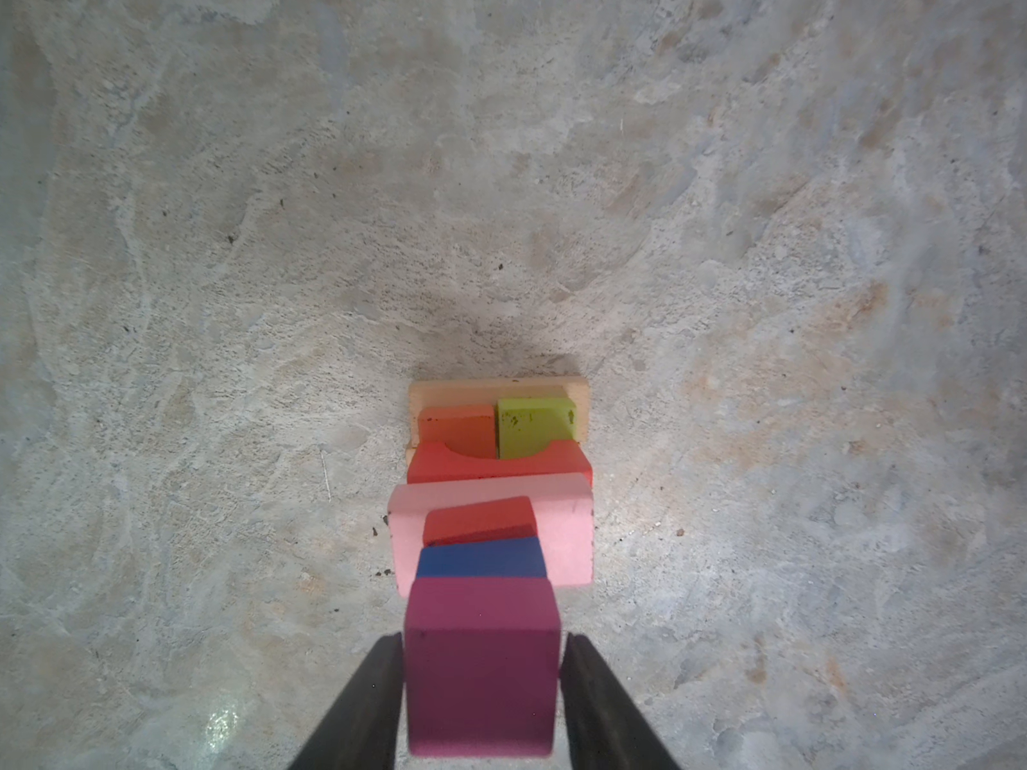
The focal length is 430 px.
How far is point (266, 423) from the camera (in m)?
0.19
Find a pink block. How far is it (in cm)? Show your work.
Position in the image: (481, 627)
Opposite edges: (404, 666), (558, 666)
Size in pixels = 558 - 404 = 154 px
Physical size ≈ 2.7 cm
Distance from the camera = focal length · physical size / size in pixels = 430 · 2.7 / 154 = 7.5 cm
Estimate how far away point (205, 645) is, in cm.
22.3
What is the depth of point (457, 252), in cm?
17.7
